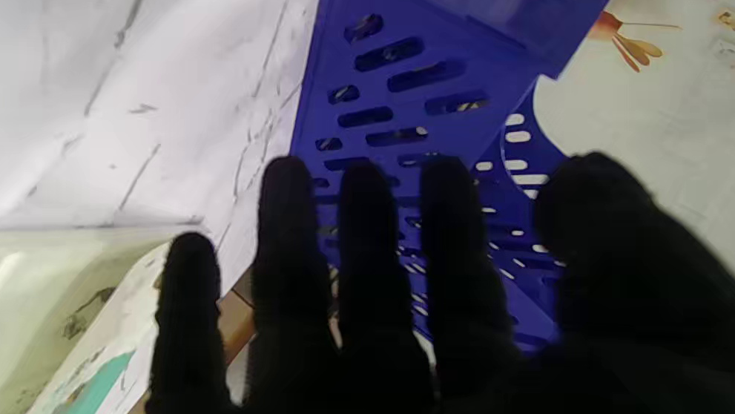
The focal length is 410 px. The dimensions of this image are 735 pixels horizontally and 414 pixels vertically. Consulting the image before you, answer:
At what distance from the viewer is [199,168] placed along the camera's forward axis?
0.248 metres

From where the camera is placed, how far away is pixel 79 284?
20.1 cm

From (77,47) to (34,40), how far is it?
15 millimetres

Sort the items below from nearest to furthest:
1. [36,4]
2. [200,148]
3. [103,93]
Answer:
[36,4] < [103,93] < [200,148]

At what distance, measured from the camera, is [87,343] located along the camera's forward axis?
0.243 m

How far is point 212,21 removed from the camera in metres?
0.180

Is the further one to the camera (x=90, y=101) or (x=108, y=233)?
(x=108, y=233)

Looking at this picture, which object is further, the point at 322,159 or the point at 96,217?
the point at 322,159

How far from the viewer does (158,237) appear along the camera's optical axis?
25.1cm

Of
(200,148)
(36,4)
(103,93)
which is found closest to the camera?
(36,4)

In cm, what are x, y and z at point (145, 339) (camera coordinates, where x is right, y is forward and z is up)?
(-19.1, 32.7, -11.4)

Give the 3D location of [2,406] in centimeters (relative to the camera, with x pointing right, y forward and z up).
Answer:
(-20.2, 19.8, -11.1)

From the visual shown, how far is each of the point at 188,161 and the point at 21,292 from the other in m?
0.106

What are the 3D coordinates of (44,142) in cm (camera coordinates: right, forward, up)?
(-11.7, 13.4, 2.4)

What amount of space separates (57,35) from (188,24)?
59 mm

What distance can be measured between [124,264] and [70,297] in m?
0.036

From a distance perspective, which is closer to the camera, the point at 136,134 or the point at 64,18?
the point at 64,18

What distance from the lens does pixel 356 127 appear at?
27.9 cm

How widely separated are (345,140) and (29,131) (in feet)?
0.628

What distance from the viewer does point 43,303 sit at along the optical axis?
0.182m

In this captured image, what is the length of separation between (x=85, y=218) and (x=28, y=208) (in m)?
0.035

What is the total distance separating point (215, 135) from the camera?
0.794 ft

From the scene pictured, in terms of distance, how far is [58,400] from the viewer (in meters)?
0.248
